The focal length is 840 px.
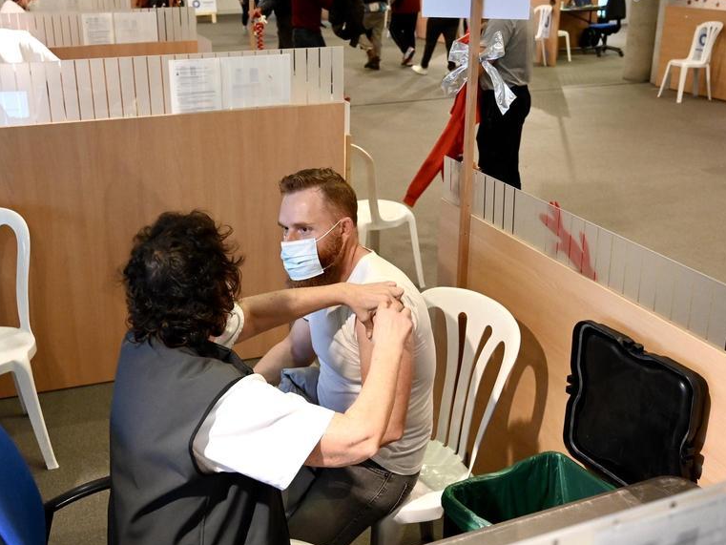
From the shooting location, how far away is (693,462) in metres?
1.69

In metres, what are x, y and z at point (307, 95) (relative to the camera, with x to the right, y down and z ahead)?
(-0.22, -0.71, 3.39)

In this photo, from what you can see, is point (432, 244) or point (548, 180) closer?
point (432, 244)

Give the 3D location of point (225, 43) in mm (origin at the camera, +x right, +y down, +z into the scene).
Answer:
(-2072, -3450, 12583)

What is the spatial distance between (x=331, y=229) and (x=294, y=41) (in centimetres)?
683

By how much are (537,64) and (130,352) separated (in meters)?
9.85

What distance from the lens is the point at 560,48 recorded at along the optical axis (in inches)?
447

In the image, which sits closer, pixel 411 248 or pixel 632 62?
pixel 411 248

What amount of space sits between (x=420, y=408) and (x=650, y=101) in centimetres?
724

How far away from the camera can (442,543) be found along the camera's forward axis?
97 centimetres

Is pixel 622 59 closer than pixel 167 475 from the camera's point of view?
No

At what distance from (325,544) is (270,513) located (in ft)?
1.66

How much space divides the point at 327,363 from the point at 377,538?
43 cm

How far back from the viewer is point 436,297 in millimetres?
2324

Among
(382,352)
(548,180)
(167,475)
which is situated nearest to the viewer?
(167,475)

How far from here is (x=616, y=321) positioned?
6.21 ft

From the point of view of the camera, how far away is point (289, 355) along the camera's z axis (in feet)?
7.14

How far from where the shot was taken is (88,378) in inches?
132

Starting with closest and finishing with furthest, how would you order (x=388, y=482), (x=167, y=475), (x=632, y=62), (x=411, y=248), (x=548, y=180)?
(x=167, y=475) → (x=388, y=482) → (x=411, y=248) → (x=548, y=180) → (x=632, y=62)

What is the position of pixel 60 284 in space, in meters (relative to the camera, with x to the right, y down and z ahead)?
(-1.17, 0.05, 3.20)

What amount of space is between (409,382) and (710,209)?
13.6 feet

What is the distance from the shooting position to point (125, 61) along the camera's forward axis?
3.20 m

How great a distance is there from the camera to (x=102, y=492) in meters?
2.78
